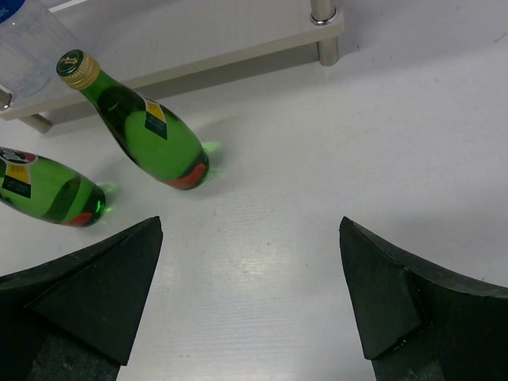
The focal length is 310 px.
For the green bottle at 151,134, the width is 4.7 centimeters.
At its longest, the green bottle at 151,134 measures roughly 18.4 centimeters.
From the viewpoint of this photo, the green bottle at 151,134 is 28.4 centimeters away.
